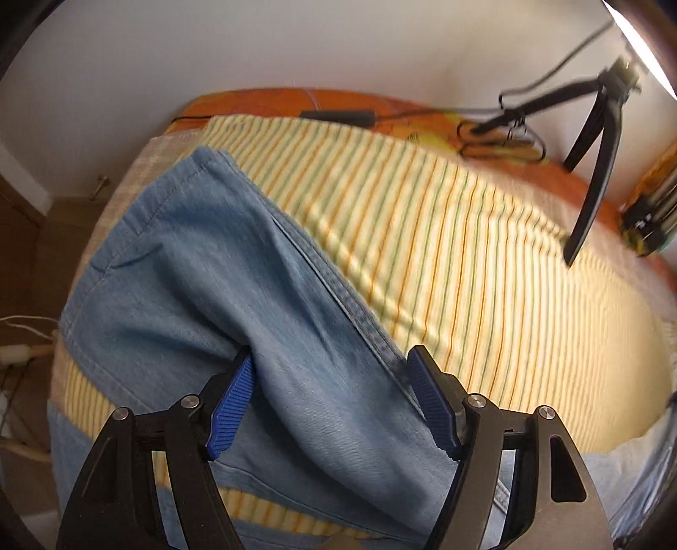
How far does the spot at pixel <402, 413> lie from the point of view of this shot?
0.109 m
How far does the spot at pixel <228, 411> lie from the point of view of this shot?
0.074 m
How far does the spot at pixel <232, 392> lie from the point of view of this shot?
0.080 m
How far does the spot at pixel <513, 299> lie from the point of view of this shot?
0.144 m
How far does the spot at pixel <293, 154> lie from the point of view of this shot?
0.182 m
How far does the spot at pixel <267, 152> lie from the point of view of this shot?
0.185 m
